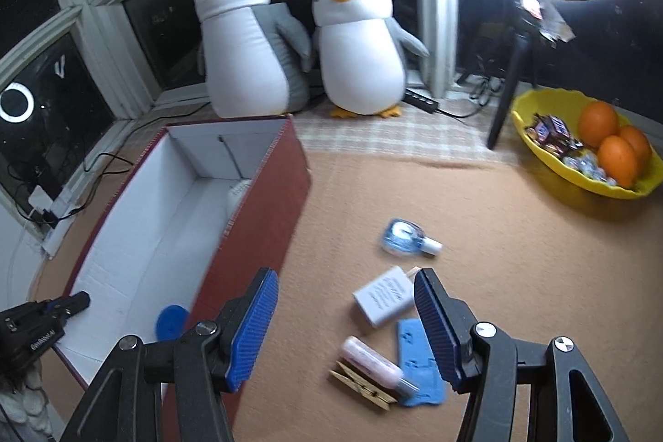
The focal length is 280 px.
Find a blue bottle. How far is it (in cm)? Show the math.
Location: (403, 236)
Endpoints: (384, 231), (439, 251)
Size in the image = √((439 − 384)² + (251 − 231)²) = 59 px
Actual size ≈ 5.8 cm
Depth = focal length × actual size ÷ size in the image = 280 × 5.8 ÷ 59 = 27.5 cm
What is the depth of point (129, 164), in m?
0.45
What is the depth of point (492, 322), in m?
0.21
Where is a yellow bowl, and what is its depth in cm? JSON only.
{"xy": [563, 104], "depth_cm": 33.6}
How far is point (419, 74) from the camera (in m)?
0.45
